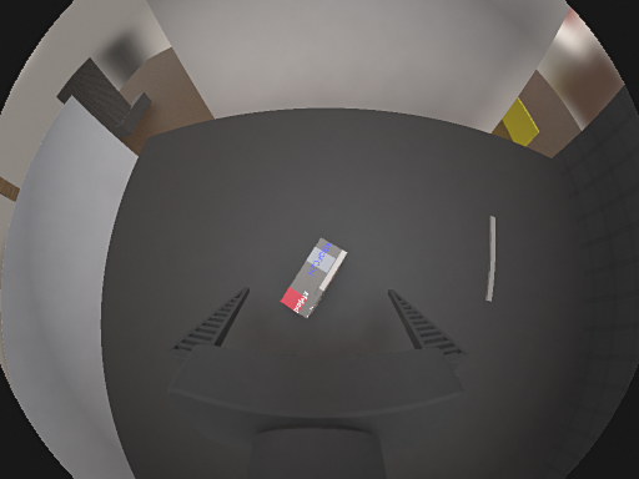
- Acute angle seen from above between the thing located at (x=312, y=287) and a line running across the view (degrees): 58
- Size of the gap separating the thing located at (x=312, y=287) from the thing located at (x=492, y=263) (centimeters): 18.4
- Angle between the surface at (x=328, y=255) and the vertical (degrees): 90
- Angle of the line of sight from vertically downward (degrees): 16
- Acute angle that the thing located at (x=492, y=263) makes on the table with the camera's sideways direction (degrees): 75
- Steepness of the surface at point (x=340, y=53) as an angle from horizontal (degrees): 90
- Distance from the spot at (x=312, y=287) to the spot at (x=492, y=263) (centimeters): 22.5
